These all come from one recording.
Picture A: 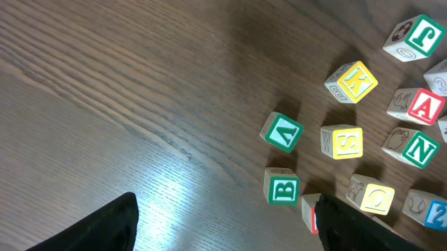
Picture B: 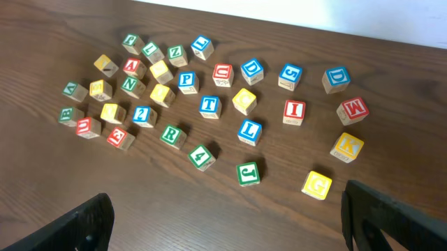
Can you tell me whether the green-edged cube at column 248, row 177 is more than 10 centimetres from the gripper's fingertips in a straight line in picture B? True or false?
true
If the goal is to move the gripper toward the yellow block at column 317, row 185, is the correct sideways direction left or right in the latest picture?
right
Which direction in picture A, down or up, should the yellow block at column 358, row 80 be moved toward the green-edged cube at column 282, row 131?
down
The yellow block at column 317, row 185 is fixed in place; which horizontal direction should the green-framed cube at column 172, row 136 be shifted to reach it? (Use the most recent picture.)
right
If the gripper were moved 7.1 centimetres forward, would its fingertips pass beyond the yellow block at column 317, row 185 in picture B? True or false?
false
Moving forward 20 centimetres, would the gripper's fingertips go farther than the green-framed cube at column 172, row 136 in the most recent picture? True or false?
false
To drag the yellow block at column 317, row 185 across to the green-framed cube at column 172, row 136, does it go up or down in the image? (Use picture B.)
up
